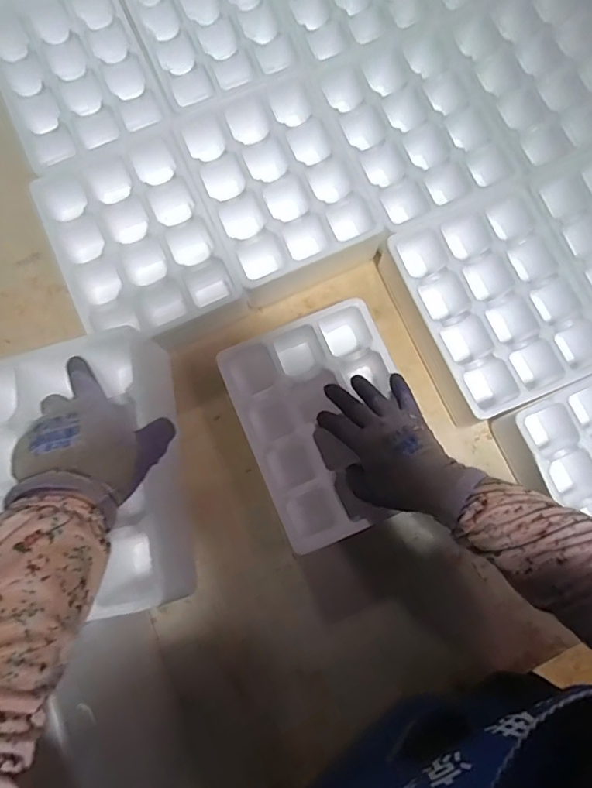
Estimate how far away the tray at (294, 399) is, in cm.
60.8
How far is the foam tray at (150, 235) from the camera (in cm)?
62.2
